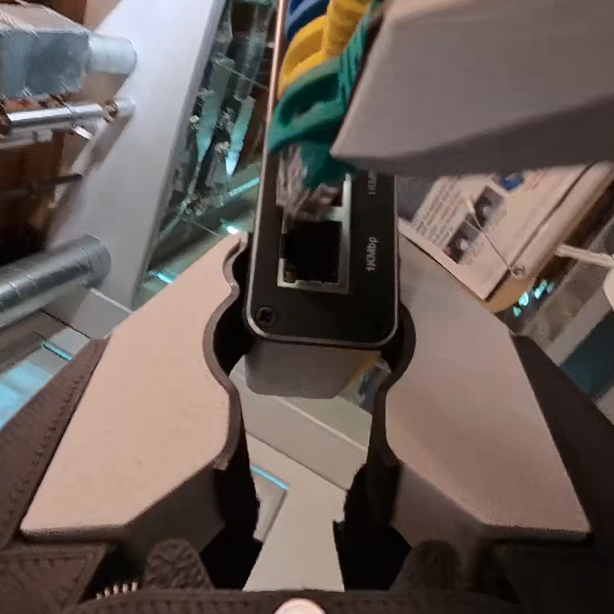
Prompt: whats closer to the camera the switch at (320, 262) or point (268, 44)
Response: the switch at (320, 262)

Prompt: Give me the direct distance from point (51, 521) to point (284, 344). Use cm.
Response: 4.1 cm

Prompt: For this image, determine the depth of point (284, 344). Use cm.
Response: 8.9 cm

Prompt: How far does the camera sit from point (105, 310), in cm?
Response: 370.9 cm

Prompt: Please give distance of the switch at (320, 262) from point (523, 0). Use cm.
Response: 6.4 cm

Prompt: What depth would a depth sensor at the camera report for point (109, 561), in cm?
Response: 6.4 cm

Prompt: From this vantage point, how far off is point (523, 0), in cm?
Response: 3.5 cm

